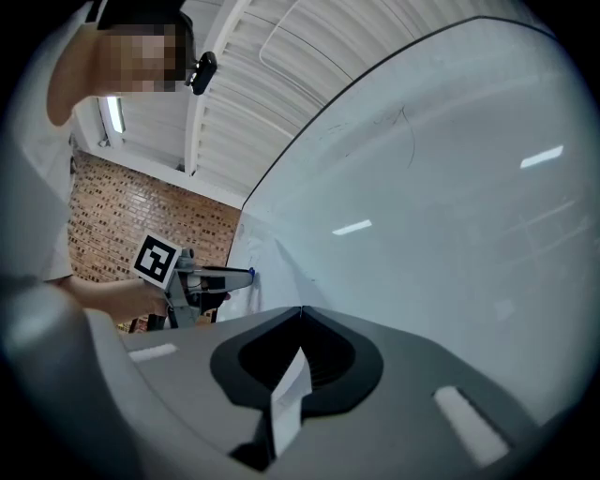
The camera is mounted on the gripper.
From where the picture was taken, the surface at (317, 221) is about 7 in away.
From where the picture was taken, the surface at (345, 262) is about 5 in away.
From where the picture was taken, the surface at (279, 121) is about 47 in away.
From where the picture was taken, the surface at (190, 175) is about 65 in away.
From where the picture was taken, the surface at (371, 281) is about 4 in away.
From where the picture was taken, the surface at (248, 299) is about 11 in away.
